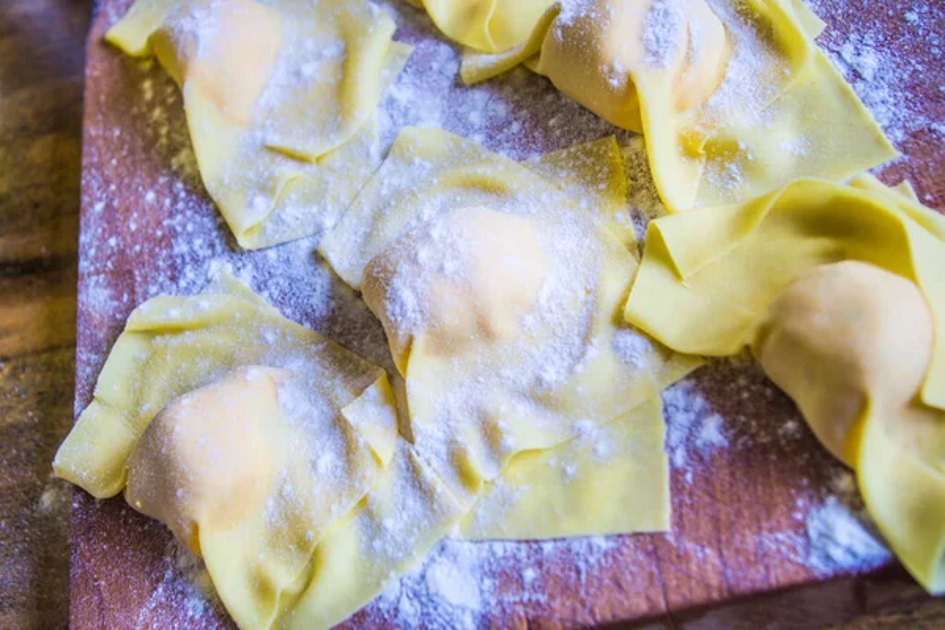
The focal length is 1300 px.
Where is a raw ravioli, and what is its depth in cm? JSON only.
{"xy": [498, 304], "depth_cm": 29.0}
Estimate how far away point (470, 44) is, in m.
0.339
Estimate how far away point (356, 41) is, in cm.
34.4
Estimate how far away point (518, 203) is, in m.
0.312
